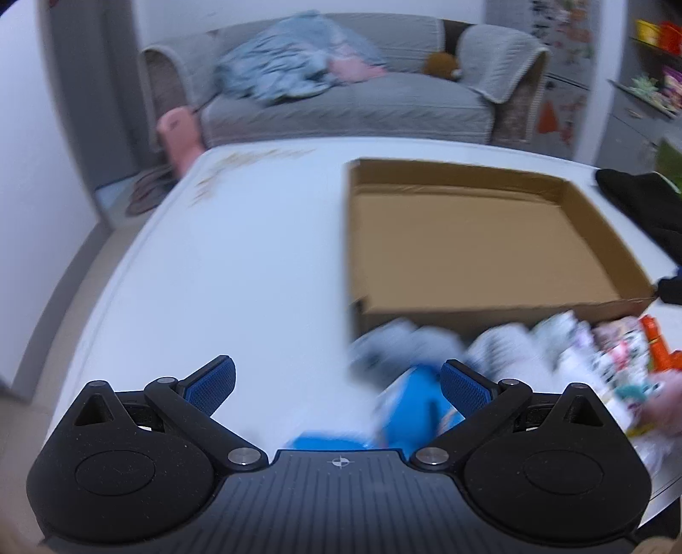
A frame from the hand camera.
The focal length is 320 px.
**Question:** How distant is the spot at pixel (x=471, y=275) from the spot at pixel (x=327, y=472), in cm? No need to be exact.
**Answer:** 28cm.

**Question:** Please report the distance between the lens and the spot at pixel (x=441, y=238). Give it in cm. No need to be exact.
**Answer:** 33cm.

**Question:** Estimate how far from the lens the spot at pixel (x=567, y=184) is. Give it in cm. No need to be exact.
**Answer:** 35cm.

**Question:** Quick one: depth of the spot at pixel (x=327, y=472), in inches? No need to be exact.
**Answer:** 2in.

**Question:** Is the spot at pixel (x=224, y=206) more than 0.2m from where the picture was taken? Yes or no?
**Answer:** Yes.

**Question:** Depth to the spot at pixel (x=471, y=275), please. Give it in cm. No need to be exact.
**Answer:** 29cm.

